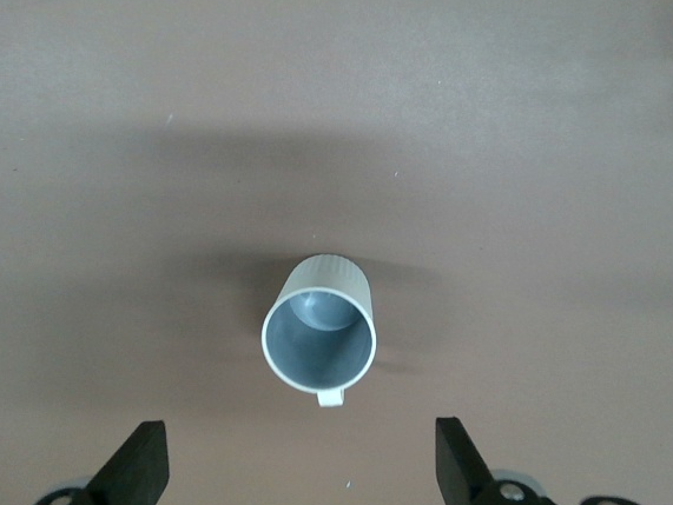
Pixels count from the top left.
### Say how far the spot at pixel x=43, y=279 is from the spot at pixel x=599, y=449. (Unit: centimeters)
56.6cm.

### Say how far the spot at pixel x=396, y=280 is from the spot at pixel x=362, y=74. (Unit: centimeters)
17.6cm.

### Say how far the spot at pixel x=426, y=34 is from the spot at pixel x=614, y=385. (Unit: centimeters)
35.8cm.

### Determine whether the spot at pixel x=43, y=279 is positioned at a distance of less than 100cm from the camera. Yes or no?
Yes.

### Depth comparison between the spot at pixel x=396, y=280 and the spot at pixel x=212, y=499: which is farther?
The spot at pixel x=212, y=499.

### What depth does the camera see the spot at pixel x=426, y=34 at in centimeters?
35.1cm.

### Does the spot at pixel x=362, y=74 lie farther from the camera than the spot at pixel x=614, y=385? Yes or no?
No.

### the depth at the spot at pixel x=599, y=449 in centimeters?
44.6cm.

